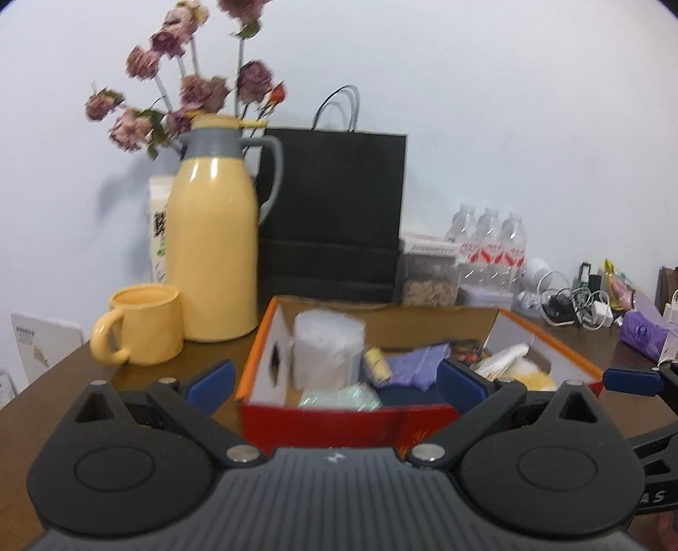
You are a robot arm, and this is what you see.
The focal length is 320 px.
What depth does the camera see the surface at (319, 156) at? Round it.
It's roughly 51 cm from the lens.
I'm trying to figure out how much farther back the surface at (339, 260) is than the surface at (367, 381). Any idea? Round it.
25 cm farther.
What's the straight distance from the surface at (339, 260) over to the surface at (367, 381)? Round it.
About 29 cm apart.
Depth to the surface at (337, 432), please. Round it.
I'd estimate 19 cm.
